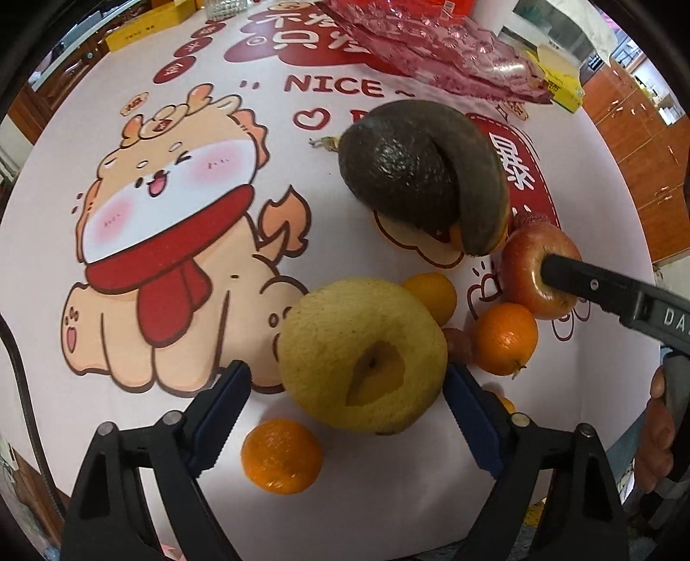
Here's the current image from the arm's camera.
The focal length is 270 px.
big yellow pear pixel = (362, 354)
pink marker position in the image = not in view
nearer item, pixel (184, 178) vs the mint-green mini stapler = no mint-green mini stapler in view
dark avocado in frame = true
